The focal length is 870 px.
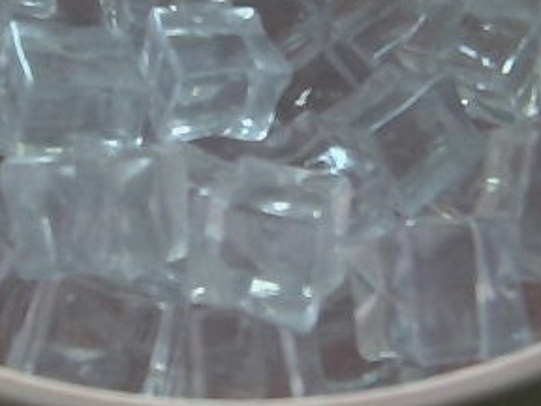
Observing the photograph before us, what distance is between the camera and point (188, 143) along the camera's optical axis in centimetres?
16.7

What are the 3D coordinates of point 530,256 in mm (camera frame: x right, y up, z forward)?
(43, -9, 149)

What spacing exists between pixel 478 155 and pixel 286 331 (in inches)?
2.09

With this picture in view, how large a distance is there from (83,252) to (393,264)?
5.2cm

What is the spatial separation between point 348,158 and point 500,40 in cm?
4.2

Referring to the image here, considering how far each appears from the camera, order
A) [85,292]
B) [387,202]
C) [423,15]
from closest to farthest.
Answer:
[85,292], [387,202], [423,15]

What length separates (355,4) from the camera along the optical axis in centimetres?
19.9

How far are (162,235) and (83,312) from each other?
0.018 meters

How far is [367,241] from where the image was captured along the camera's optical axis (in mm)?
152

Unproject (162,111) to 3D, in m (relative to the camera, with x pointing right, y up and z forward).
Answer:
(-0.021, 0.018, 0.166)

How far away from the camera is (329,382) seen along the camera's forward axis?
143mm

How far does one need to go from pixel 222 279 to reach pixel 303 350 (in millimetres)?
18

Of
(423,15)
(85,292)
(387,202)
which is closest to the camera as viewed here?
(85,292)

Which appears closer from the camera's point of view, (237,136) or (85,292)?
(85,292)

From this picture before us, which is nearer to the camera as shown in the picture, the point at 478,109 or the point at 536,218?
the point at 536,218

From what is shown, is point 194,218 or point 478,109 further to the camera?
point 478,109

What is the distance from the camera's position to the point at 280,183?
6.02 inches

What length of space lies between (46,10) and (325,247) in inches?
3.07

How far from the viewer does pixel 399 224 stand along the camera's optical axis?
153 mm

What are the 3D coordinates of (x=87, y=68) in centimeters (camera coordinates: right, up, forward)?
(-3.3, 2.5, 15.7)

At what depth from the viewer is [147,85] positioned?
0.165 metres

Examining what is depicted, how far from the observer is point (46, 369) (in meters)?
0.137

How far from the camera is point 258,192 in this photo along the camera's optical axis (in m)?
0.152
